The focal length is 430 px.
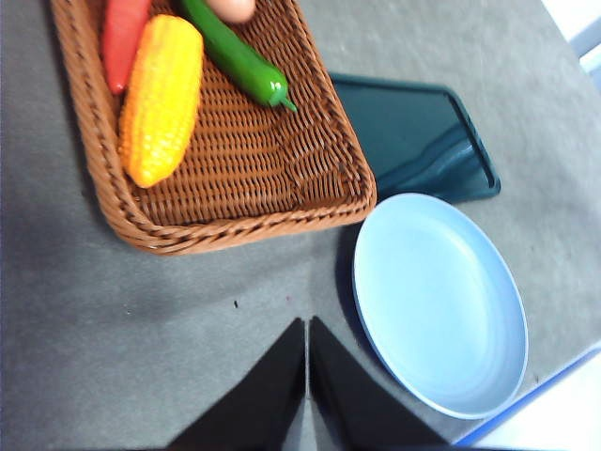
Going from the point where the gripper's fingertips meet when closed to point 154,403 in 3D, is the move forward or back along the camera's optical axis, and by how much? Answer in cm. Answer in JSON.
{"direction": "forward", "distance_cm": 13.1}

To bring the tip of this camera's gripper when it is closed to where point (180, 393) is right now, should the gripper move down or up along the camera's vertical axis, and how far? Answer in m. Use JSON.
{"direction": "down", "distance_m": 0.073}

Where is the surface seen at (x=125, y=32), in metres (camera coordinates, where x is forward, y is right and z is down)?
(0.305, -0.130, -0.138)

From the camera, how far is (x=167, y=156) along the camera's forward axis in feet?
0.892

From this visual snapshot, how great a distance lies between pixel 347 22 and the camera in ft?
1.741

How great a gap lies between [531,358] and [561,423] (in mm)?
65

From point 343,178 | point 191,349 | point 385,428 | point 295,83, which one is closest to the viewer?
point 385,428

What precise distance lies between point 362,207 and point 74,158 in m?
0.202

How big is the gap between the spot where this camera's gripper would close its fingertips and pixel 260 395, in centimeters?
4.4

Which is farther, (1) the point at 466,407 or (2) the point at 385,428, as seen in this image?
(1) the point at 466,407

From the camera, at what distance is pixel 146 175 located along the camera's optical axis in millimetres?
264

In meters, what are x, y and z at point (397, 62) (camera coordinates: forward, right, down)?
(0.550, 0.116, -0.210)

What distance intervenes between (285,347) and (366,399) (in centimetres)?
2.8

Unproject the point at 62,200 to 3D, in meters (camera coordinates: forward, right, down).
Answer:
(0.276, -0.158, -0.016)

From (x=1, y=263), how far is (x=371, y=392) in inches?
9.81

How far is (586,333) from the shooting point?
1.677 feet

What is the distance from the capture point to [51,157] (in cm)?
28.3

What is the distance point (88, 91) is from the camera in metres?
0.245

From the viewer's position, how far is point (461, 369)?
385 mm

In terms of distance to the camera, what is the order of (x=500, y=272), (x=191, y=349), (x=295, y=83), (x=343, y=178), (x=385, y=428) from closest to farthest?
(x=385, y=428) < (x=191, y=349) < (x=343, y=178) < (x=295, y=83) < (x=500, y=272)

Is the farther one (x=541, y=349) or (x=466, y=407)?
(x=541, y=349)

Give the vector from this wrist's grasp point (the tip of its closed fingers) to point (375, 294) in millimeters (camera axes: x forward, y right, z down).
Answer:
(246, 57, 30)

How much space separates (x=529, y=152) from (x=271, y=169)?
1.478 feet

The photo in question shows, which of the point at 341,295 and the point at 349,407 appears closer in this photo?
the point at 349,407

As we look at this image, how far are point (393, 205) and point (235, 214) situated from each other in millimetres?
160

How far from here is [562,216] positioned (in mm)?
602

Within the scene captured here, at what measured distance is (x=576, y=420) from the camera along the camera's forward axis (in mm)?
435
